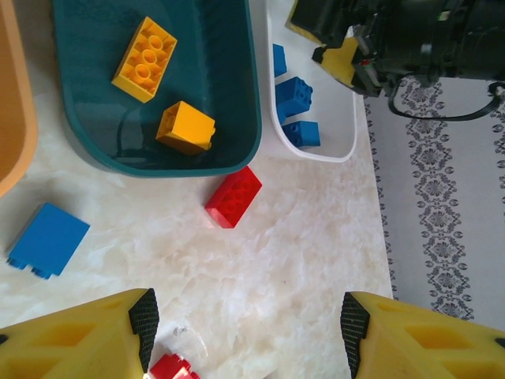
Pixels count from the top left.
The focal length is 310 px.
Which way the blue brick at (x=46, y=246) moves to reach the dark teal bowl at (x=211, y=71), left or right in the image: right.
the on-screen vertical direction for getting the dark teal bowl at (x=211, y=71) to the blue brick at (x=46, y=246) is down
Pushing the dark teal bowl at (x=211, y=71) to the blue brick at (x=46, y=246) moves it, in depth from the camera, closer
